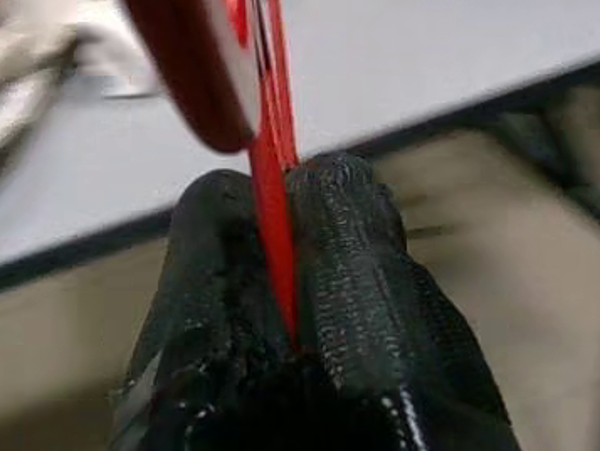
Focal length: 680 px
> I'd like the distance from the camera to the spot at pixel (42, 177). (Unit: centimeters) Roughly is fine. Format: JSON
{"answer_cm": 32}
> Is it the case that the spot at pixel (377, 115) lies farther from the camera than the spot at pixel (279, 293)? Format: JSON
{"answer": true}
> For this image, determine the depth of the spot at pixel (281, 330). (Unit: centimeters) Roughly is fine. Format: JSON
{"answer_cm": 6}
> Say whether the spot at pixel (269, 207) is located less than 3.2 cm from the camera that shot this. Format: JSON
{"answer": false}
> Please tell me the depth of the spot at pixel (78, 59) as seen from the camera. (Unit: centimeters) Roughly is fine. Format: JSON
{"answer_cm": 39}
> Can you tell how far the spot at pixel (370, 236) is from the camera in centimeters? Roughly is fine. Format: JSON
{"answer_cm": 7}
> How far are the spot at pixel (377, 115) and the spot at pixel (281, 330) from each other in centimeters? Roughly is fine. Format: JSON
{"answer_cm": 25}
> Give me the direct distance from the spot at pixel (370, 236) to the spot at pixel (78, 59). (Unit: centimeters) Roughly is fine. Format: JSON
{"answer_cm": 36}
